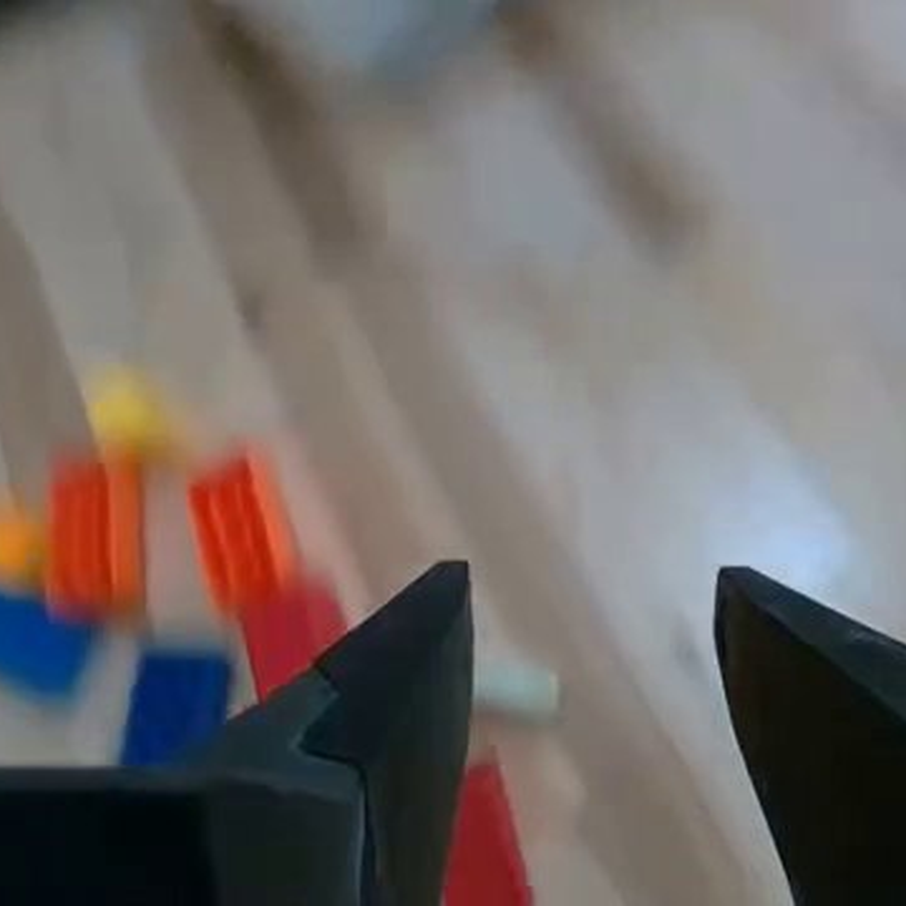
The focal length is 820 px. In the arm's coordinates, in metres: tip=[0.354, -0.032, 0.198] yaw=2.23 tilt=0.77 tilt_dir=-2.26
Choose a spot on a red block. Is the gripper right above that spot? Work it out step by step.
Red block: pixel (471, 866)
Going straight down, the gripper lands at: (671, 718)
Error right in the image ~ -0.069 m
Error up in the image ~ -0.049 m
Image right, in the arm's axes = (cos(yaw), sin(yaw)) = (cos(2.23), sin(2.23)) = (-0.612, 0.790)
Image up, in the arm's axes = (-sin(yaw), cos(yaw)) = (-0.790, -0.612)
Move = error right * image right + error up * image up = -0.069 * (-0.612, 0.790) + (-0.049) * (-0.790, -0.612) = (0.081, -0.025) m
Goal = tip + move = (0.354, -0.032) + (0.081, -0.025) = (0.435, -0.057) m
Length of the move = sqrt(0.081**2 + (-0.025)**2) = 0.085 m
Lined up (within 0.02 m)? 0.085 >= 0.02, so no
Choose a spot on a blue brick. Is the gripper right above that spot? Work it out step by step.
Blue brick: pixel (23, 645)
Going straight down, the gripper lands at: (671, 718)
Error right in the image ~ -0.255 m
Error up in the image ~ 0.030 m
Image right, in the arm's axes = (cos(yaw), sin(yaw)) = (cos(2.23), sin(2.23)) = (-0.612, 0.790)
Image up, in the arm's axes = (-sin(yaw), cos(yaw)) = (-0.790, -0.612)
Move = error right * image right + error up * image up = -0.255 * (-0.612, 0.790) + 0.030 * (-0.790, -0.612) = (0.132, -0.220) m
Goal = tip + move = (0.354, -0.032) + (0.132, -0.220) = (0.486, -0.252) m
Length of the move = sqrt(0.132**2 + (-0.220)**2) = 0.257 m
Lined up (within 0.02 m)? 0.257 >= 0.02, so no
